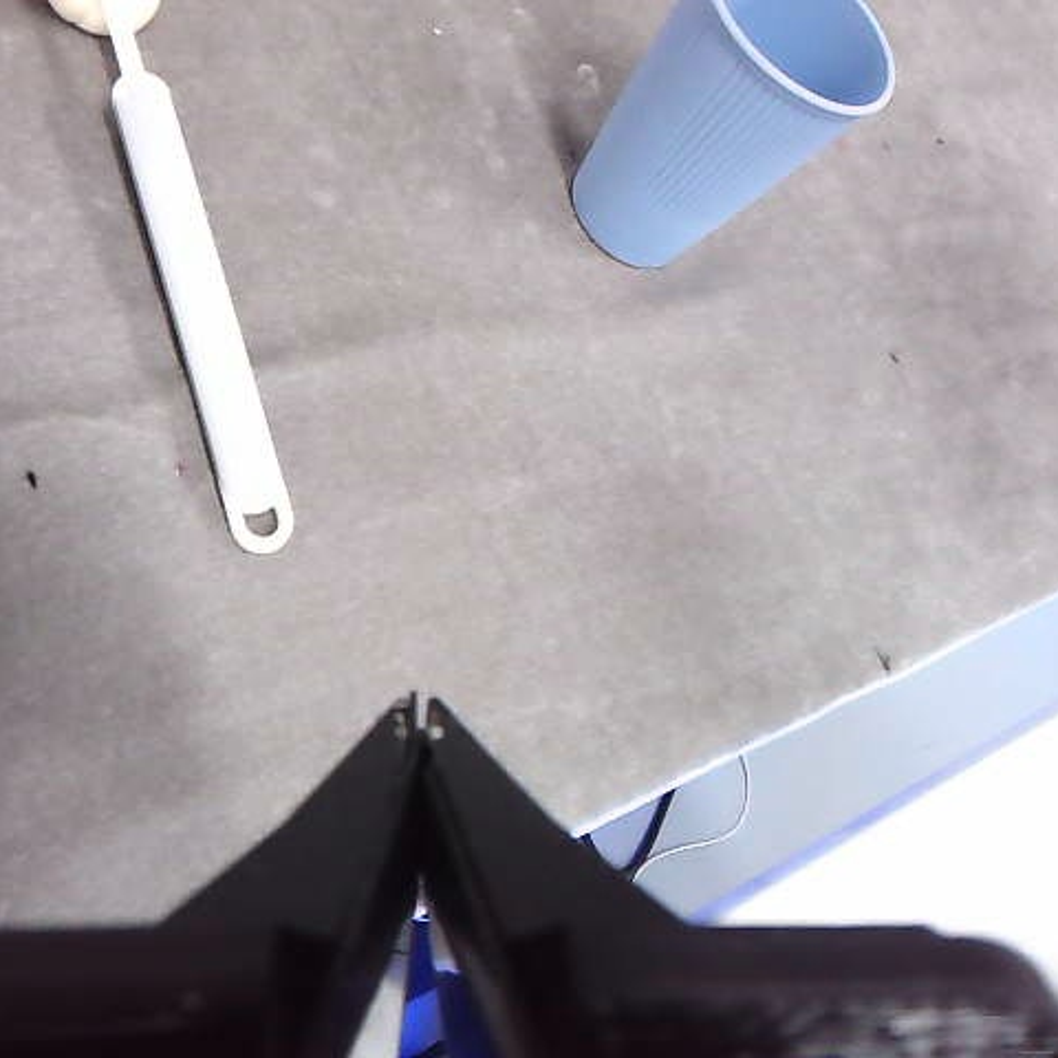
Before I do anything, I need to know how wide the handle at [168, 192] is. Answer in inches. Leave out the unit. -> 0.7
i need the depth for the ribbed blue plastic cup at [746, 87]
Answer in inches. Leave out the unit. -> 12.8
How far off is the handle at [168, 192] from whoever took this picture (inches)? Leave out the unit. -> 12.7
Can you estimate how long the handle at [168, 192] is (inches)? Leave out the unit. -> 6.6
